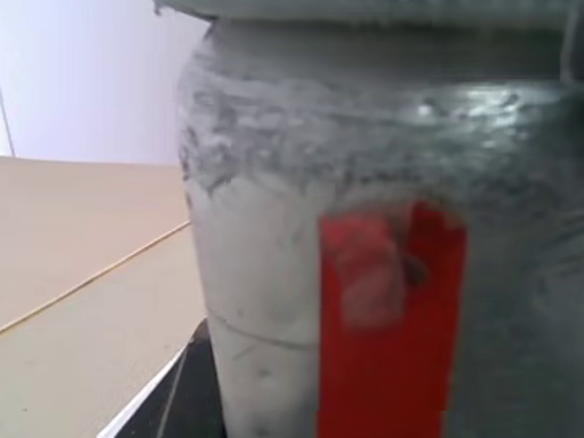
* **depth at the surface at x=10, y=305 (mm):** 395
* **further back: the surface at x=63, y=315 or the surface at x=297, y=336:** surface at x=63, y=315
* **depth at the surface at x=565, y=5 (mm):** 52
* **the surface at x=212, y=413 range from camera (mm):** 64
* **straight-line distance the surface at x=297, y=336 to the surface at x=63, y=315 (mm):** 353
